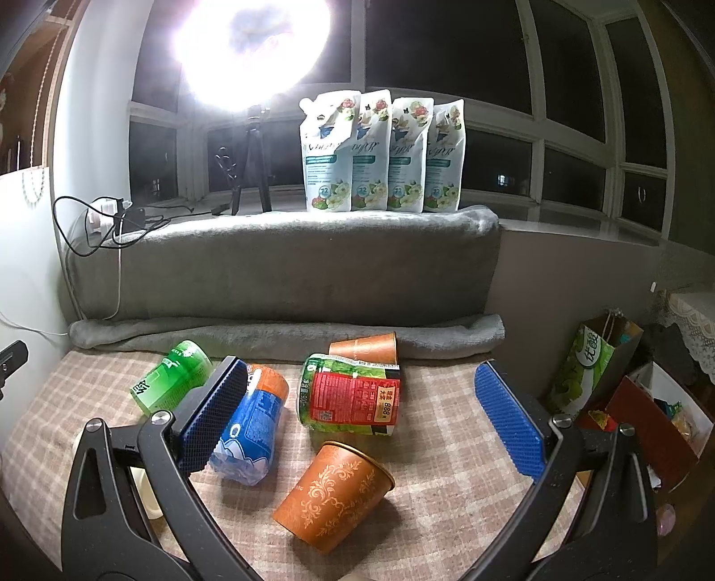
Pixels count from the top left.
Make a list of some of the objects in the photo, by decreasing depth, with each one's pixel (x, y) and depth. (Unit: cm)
1. white detergent pouch: [446, 152]; 44.9 cm
2. white detergent pouch: [370, 147]; 43.8 cm
3. white detergent pouch: [412, 117]; 42.9 cm
4. white detergent pouch: [327, 131]; 42.7 cm
5. black tripod: [252, 147]; 40.2 cm
6. grey blanket: [277, 286]; 38.7 cm
7. orange paper cup: [381, 349]; 31.7 cm
8. green can: [186, 367]; 28.3 cm
9. green can: [336, 393]; 23.9 cm
10. blue plastic-wrapped bottle: [243, 453]; 18.3 cm
11. orange paper cup: [342, 484]; 15.9 cm

